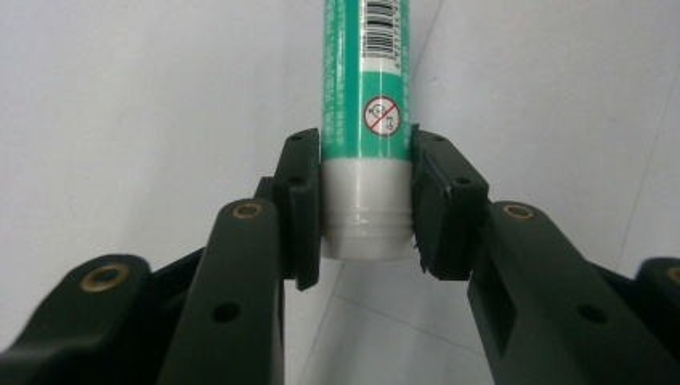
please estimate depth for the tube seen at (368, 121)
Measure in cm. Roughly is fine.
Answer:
8 centimeters
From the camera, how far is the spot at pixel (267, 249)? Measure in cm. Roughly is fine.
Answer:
6 centimeters
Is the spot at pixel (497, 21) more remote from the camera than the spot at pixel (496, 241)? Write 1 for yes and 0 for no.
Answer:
1
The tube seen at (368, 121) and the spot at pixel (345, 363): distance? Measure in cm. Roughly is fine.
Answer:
9 centimeters
